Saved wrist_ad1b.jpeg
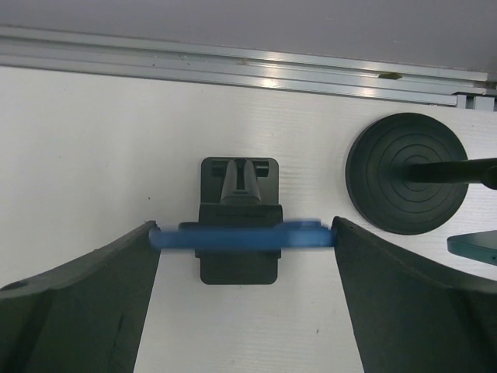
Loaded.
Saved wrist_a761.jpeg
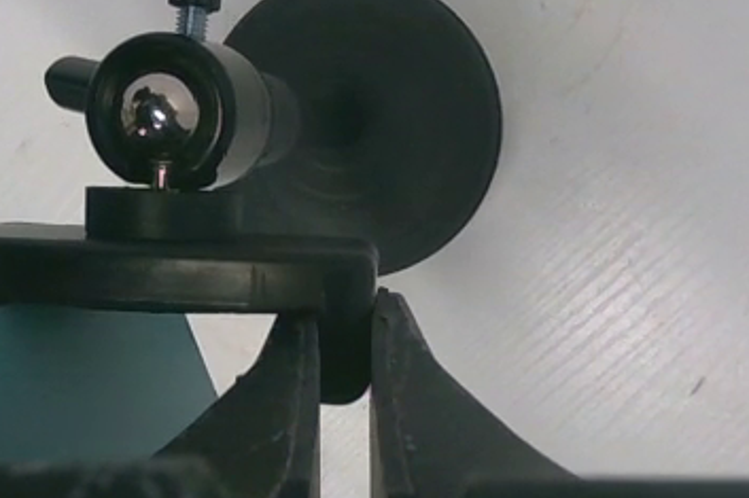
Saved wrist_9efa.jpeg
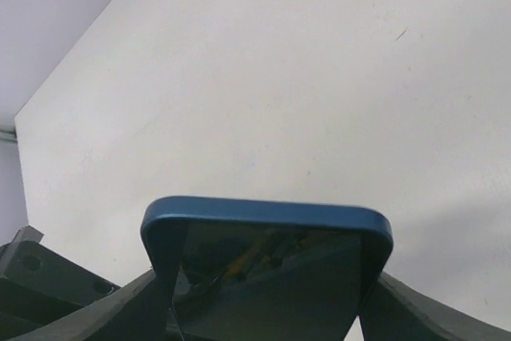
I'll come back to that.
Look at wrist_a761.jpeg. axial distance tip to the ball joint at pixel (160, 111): 1 inch.
